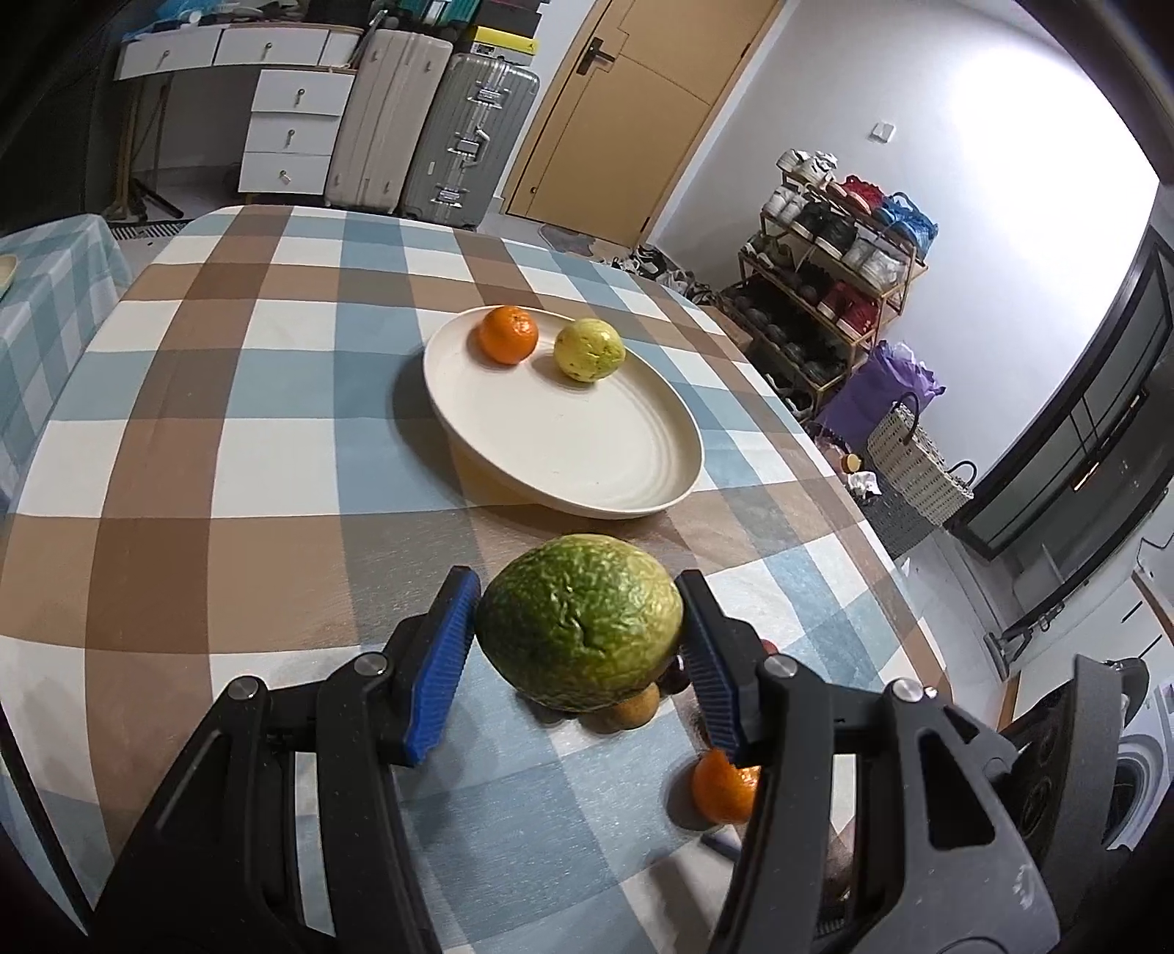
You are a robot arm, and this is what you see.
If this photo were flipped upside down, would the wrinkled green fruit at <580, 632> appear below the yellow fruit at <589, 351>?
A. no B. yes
A. no

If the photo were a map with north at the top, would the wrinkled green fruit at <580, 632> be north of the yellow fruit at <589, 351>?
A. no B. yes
A. no

